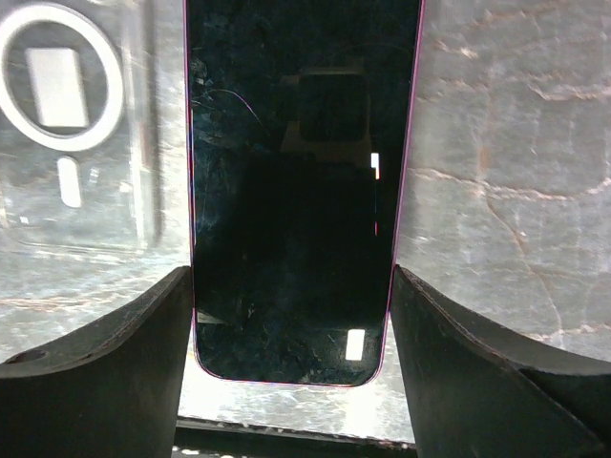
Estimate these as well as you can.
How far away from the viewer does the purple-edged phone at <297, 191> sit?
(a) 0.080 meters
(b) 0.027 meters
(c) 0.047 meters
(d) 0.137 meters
d
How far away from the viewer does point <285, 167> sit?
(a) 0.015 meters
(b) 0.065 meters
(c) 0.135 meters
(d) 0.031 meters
c
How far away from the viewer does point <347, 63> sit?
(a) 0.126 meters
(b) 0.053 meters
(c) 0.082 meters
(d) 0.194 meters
a
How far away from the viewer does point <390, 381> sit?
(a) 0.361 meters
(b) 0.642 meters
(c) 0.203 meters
c
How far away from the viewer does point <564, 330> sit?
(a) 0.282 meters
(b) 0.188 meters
b
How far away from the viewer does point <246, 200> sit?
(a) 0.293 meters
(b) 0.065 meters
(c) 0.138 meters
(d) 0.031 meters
c
